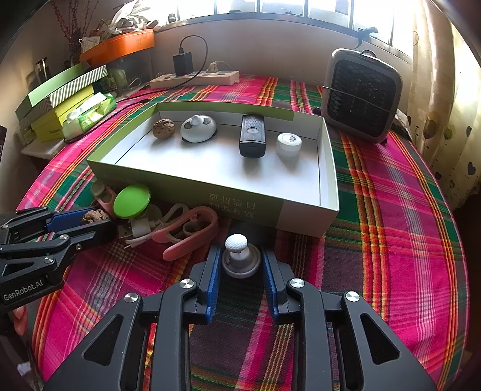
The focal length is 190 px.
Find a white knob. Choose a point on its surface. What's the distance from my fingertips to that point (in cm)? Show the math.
Where the fingertips would meet: at (240, 252), depth ≈ 12.9 cm
White knob: at (236, 242), depth ≈ 10.0 cm
Forward = object depth - fingertip depth = 10.0 - 12.9 = -2.9 cm
Right of the fingertips ≈ -0.3 cm
Down from the fingertips ≈ -1.4 cm
Total distance = sqrt(forward^2 + right^2 + down^2) = sqrt((-2.9)^2 + (-0.3)^2 + (-1.4)^2) = 3.2 cm
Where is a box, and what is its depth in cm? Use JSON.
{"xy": [298, 204], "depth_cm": 11.0}
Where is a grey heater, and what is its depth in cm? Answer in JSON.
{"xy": [361, 91], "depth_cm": 17.8}
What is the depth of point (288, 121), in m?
0.210
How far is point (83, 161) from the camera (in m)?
0.213
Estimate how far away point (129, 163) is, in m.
0.192
